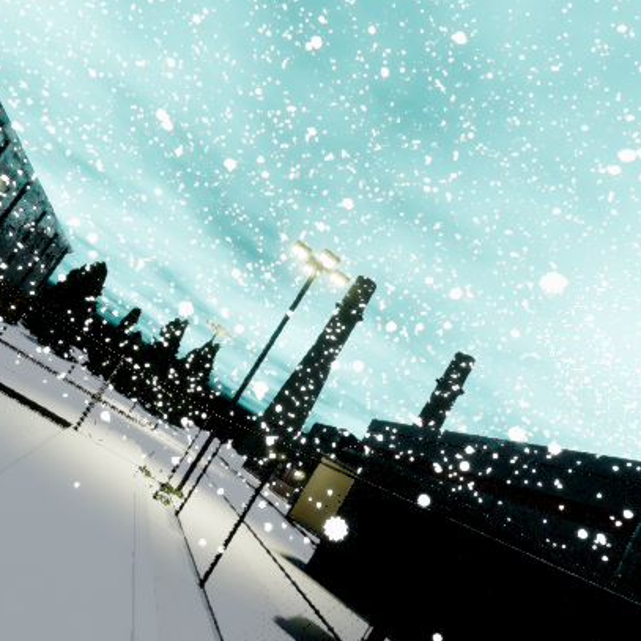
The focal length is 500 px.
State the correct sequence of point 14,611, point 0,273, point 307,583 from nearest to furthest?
point 14,611
point 307,583
point 0,273

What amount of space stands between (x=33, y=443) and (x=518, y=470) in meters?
25.2

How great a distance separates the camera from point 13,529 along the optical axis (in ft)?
19.2

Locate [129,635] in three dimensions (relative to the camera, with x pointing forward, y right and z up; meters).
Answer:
(5.02, -2.12, -3.51)

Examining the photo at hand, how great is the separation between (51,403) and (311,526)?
11.0 m

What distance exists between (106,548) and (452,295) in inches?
256

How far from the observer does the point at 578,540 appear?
73.7 feet

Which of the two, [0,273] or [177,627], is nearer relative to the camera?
[177,627]

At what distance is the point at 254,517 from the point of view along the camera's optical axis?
79.4 ft

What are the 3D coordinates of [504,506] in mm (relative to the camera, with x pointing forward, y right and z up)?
(27241, 9991, -10318)

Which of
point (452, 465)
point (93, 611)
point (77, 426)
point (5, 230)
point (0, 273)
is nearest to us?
point (93, 611)

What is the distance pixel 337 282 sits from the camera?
19887mm

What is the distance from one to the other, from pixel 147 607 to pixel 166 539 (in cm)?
465

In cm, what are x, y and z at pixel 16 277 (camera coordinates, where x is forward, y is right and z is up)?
(7036, -4366, 572)

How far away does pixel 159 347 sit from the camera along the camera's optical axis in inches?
2775

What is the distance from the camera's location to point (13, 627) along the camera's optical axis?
395 centimetres

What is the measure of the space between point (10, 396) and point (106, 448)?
381cm

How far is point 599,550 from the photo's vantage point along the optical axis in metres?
21.4

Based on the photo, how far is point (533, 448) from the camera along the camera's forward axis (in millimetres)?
28090

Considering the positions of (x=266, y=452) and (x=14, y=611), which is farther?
(x=266, y=452)

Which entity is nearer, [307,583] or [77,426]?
[307,583]

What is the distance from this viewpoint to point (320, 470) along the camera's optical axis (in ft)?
61.0

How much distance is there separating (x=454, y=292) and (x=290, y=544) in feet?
61.8
